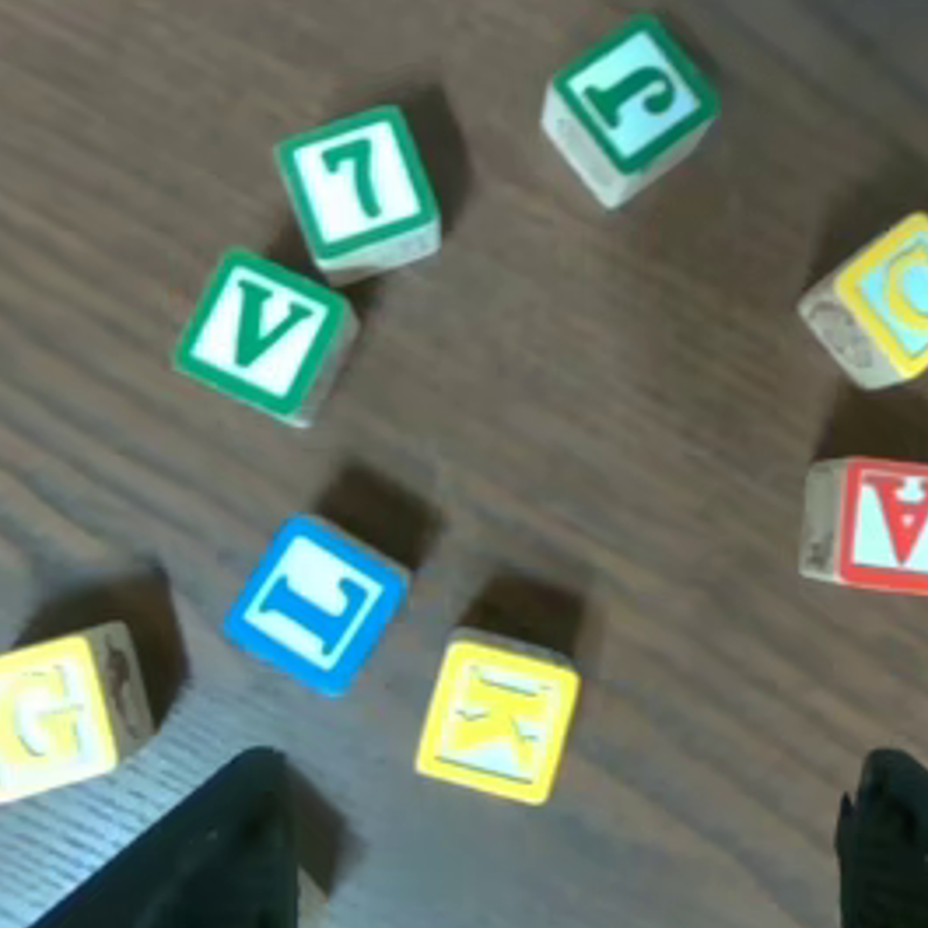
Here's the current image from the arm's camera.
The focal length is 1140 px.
To be centred horizontally in the shot, must the blue block @ (323,593) move to the right or to the left?
right
The yellow block @ (502,705) is where the blue block @ (323,593) has to end up. Which way does it move, left or right?
right
Is the blue block @ (323,593) narrow enough for fingers limited to a 6 cm opening?
yes
